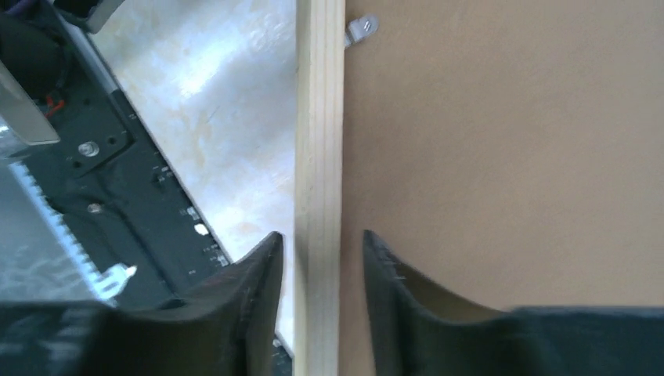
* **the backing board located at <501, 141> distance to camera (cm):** 22.2
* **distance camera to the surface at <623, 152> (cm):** 23.2
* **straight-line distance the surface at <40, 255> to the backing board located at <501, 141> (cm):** 41.1
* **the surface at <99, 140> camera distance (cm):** 30.1
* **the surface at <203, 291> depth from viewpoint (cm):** 8.3
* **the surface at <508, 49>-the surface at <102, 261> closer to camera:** surface at <508, 49>
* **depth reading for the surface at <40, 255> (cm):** 31.7
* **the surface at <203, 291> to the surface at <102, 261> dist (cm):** 29.8
